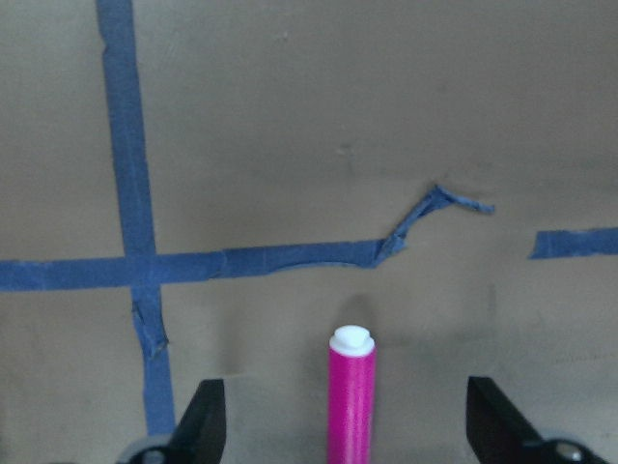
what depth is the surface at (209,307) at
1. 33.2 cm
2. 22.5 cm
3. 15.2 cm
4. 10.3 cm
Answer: 3
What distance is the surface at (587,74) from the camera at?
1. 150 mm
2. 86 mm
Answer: 1
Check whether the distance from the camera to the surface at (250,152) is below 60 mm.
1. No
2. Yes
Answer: 1
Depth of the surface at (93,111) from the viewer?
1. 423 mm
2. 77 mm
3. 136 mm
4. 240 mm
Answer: 3
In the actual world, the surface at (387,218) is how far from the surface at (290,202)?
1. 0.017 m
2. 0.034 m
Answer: 2
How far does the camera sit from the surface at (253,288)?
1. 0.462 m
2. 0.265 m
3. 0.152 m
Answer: 3
